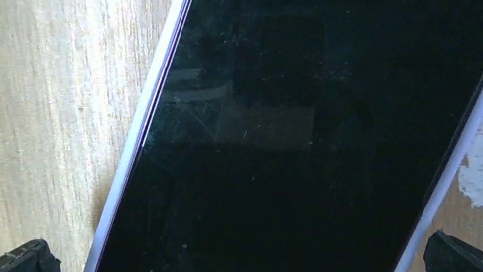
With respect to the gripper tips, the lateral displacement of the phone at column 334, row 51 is 2.2 cm right.
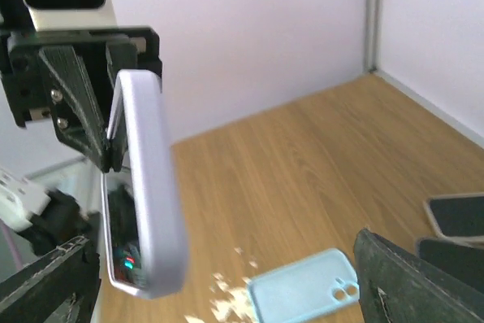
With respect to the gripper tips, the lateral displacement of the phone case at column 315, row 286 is 12.5 cm right.
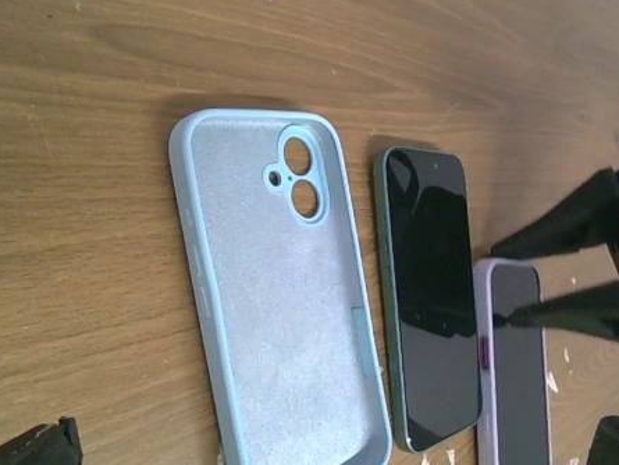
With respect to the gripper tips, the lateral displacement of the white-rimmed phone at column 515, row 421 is 10.9 cm right.
